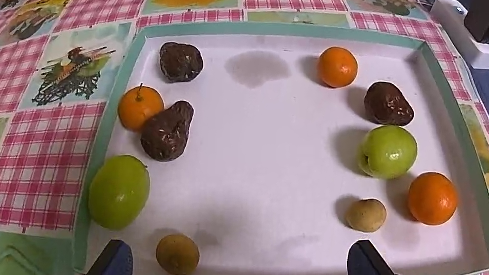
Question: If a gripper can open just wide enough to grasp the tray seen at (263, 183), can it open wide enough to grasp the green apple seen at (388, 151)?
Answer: yes

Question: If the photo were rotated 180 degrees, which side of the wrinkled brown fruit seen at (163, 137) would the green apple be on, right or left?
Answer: left

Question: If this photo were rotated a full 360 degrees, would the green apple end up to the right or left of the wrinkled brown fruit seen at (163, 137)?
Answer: right

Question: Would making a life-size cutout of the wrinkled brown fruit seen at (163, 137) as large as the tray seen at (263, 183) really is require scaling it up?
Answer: yes

